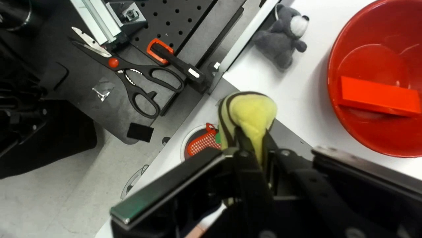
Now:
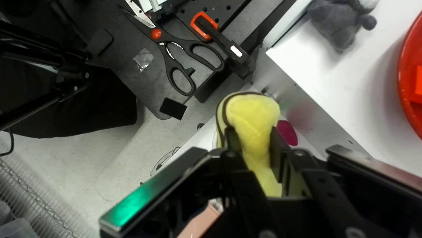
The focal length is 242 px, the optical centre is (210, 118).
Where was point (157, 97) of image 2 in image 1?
[122, 123]
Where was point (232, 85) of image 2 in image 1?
[190, 95]
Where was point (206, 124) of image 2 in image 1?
[172, 139]
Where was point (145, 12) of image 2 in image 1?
[100, 44]
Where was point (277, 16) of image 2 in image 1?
[225, 36]
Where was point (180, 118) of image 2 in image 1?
[148, 140]
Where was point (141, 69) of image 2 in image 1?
[102, 98]
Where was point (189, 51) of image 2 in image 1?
[149, 76]
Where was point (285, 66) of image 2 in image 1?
[239, 87]
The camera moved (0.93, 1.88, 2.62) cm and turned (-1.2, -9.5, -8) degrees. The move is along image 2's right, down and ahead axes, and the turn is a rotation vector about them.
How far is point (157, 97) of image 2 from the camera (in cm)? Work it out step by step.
In image 1: (122, 123)
Lens distortion: small
Without the rotation = (122, 123) rotated by (1.2, 9.5, 8) degrees = (166, 109)
Shift in y = 109 - 97 = 12 px
Pixels from centre = 109 - 118 = -9 px
Depth = (focal length · move down - pixels from centre · move ahead) / shift = (242 · 1.88 - (-9) · 2.62) / 12 = (454.96 - (-23.58)) / 12 = 478.54 / 12 = 39.9 cm
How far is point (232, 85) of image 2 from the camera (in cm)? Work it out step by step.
In image 1: (190, 95)
Lens distortion: small
Without the rotation = (190, 95) rotated by (1.2, 9.5, 8) degrees = (234, 90)
Shift in y = 90 - 85 = 5 px, too small to triangulate
Depth ≈ 104.2 cm
